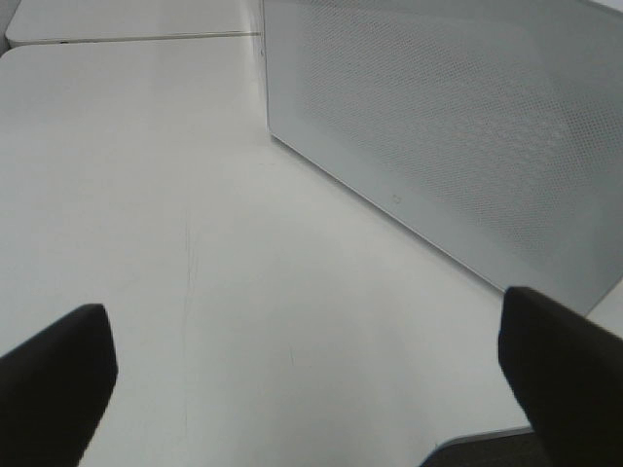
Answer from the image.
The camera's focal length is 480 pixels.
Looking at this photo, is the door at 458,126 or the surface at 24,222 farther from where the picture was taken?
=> The surface at 24,222 sits farther back.
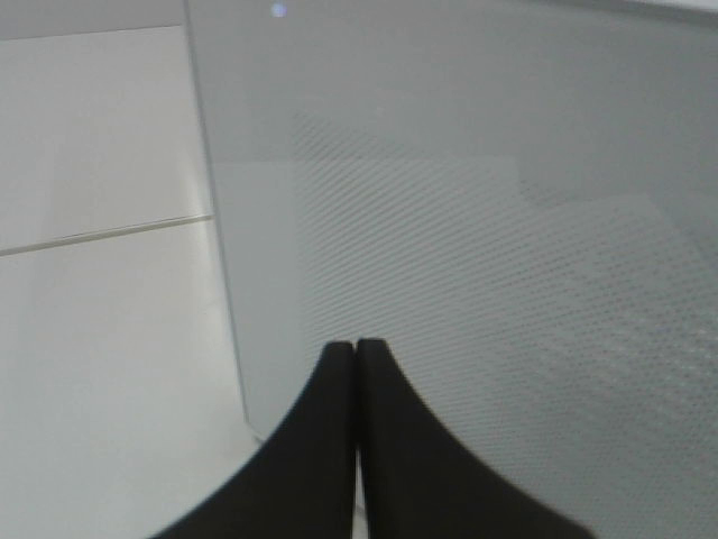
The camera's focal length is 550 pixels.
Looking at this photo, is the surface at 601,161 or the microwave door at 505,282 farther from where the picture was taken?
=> The microwave door at 505,282 sits farther back.
